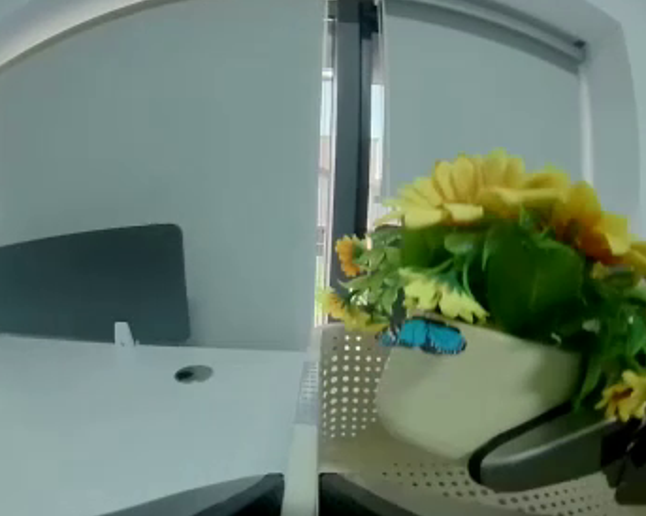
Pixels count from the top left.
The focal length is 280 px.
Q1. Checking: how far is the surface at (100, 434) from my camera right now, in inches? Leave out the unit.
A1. 9.4

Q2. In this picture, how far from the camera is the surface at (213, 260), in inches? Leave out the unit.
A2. 26.9

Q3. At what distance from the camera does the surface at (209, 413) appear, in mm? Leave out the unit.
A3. 315

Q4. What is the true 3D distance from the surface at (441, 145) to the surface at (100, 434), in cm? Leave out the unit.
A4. 92.8

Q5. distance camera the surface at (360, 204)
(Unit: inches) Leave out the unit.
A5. 31.5

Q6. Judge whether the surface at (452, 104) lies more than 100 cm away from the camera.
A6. No

